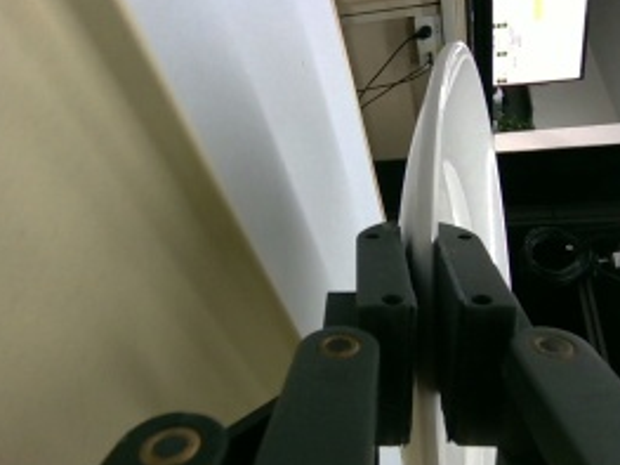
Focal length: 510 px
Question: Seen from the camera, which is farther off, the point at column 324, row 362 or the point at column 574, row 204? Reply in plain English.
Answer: The point at column 574, row 204 sits farther back.

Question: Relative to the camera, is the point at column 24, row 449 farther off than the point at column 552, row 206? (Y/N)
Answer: N

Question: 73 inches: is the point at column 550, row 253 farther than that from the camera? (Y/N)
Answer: N

